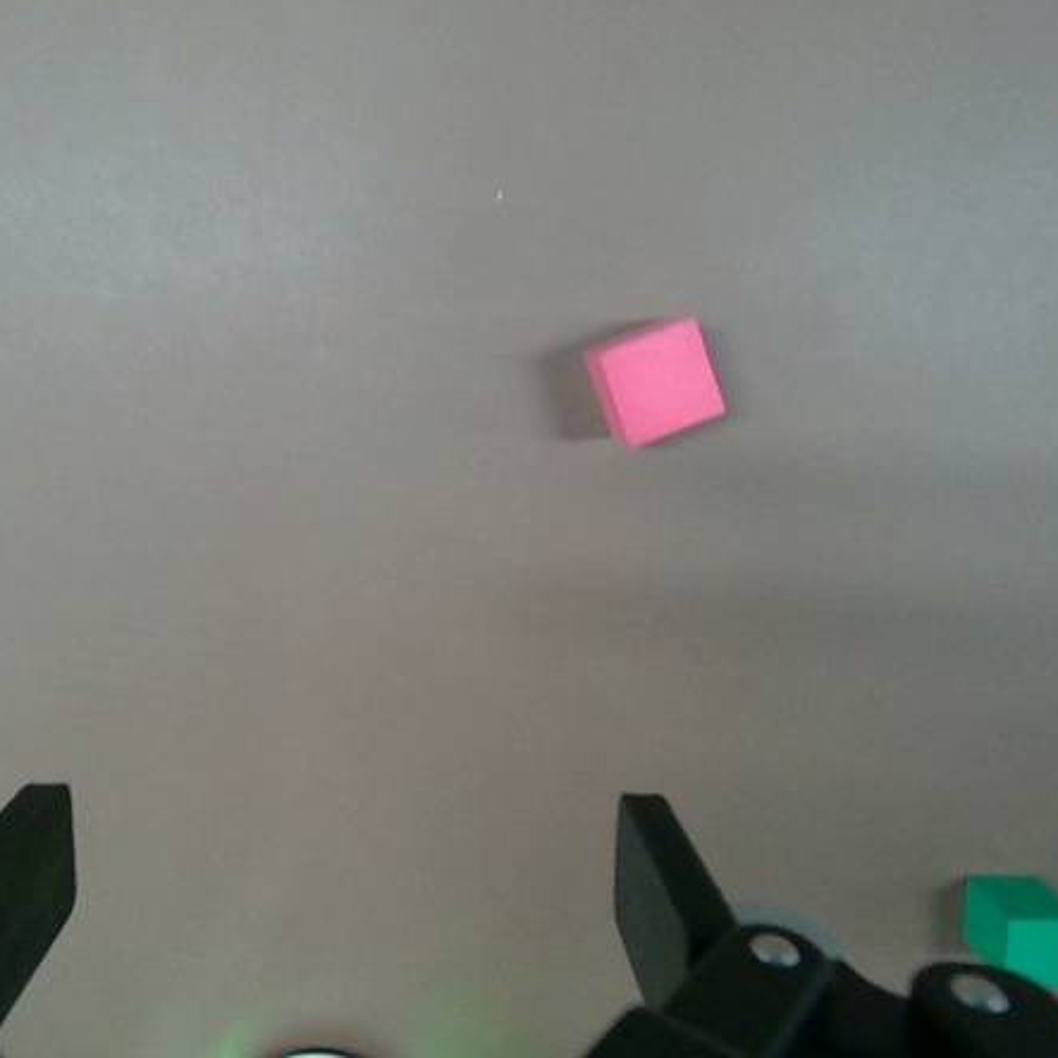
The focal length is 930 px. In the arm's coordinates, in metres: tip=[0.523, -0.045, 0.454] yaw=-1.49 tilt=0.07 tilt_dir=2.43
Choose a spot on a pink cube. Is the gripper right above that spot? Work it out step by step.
Pink cube: pixel (653, 376)
Where the gripper would land: (424, 492)
Gap right in the image ≈ 0.138 m
Gap up in the image ≈ 0.075 m
Image right, in the arm's axes = (cos(yaw), sin(yaw)) = (cos(-1.49), sin(-1.49)) = (0.081, -0.997)
Image up, in the arm's axes = (-sin(yaw), cos(yaw)) = (0.997, 0.081)
Move = gap right × image right + gap up × image up = 0.138 × (0.081, -0.997) + 0.075 × (0.997, 0.081) = (0.086, -0.132) m
New position = tip + move = (0.523, -0.045) + (0.086, -0.132) = (0.609, -0.177) m
Distance to move = √(0.086² + (-0.132)²) = 0.158 m
Lined up (within 0.02 m)? 0.158 ≥ 0.02, so no
